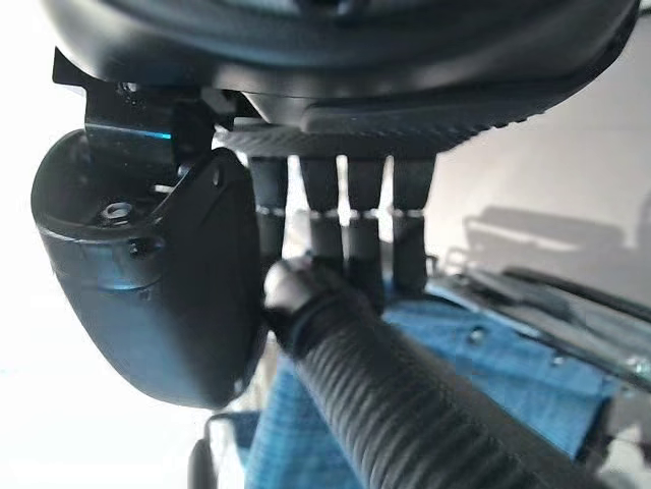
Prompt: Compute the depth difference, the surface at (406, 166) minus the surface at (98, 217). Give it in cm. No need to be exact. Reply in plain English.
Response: 6 cm farther.

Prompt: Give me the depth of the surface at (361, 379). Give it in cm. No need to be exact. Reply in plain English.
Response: 6 cm.

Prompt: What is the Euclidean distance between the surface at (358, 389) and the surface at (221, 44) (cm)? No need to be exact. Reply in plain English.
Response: The distance is about 6 cm.

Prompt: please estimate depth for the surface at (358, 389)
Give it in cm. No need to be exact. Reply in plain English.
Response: I'd say 6 cm.

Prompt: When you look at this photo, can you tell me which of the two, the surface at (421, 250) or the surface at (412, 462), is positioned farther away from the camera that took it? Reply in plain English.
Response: I'd go with the surface at (421, 250).

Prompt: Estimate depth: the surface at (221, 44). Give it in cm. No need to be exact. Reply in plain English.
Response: I'd estimate 4 cm.

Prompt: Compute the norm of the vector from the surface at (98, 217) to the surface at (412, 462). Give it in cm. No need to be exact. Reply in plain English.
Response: approx 7 cm

